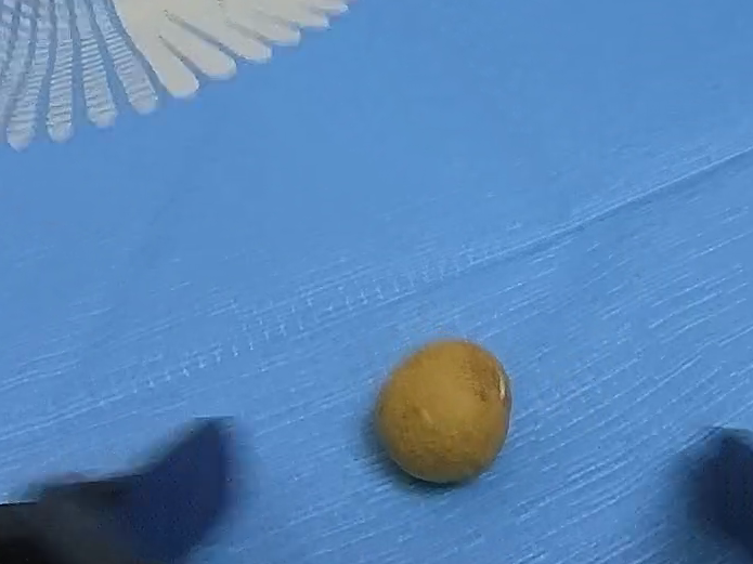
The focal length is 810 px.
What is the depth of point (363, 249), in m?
0.193
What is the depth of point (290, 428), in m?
0.155
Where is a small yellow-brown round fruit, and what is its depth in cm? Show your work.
Location: (445, 396)
Edges: (405, 471), (486, 350)
Apparent size = sqrt((486 - 405)^2 + (471 - 350)^2) = 146 px
Physical size: about 2.6 cm
Distance from the camera = focal length * physical size / apparent size = 810 * 2.6 / 146 = 14.4 cm
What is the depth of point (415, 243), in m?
0.195
